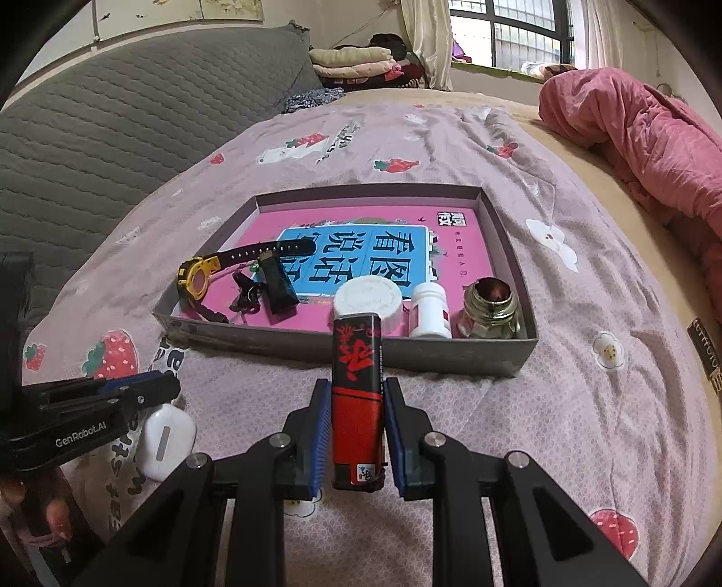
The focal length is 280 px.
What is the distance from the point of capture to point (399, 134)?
19.10 inches

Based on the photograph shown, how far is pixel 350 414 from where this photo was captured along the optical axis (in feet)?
0.359

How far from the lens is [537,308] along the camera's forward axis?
20.0cm

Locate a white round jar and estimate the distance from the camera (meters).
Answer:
[367, 298], 0.193 meters

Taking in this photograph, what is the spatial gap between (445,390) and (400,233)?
0.176 m

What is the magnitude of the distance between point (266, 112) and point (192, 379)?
121.9cm

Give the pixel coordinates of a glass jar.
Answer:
(489, 307)

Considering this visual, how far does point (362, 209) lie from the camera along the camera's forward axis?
322 mm

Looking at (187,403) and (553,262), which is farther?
(553,262)

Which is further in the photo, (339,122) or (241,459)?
(339,122)

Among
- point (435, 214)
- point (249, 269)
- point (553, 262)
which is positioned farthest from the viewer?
point (435, 214)

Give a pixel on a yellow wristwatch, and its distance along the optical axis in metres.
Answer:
(195, 275), 0.229 metres

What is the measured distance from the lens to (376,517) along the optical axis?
0.409 feet

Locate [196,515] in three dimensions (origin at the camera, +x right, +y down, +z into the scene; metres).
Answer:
(-0.038, 0.047, 0.044)

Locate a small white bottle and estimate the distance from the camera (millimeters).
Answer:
(428,311), 166 millimeters

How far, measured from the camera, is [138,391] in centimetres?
12.3

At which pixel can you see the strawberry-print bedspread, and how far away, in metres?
[496,429], 0.133 metres

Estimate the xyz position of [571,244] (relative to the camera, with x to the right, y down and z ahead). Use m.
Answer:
(0.254, -0.085, 0.250)

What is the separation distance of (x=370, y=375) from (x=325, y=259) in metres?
0.168

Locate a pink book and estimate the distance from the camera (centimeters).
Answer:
[289, 221], 32.8 centimeters

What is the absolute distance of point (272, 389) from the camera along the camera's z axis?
18.0cm

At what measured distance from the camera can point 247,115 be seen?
32.46 inches

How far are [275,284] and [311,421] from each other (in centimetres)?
14.7
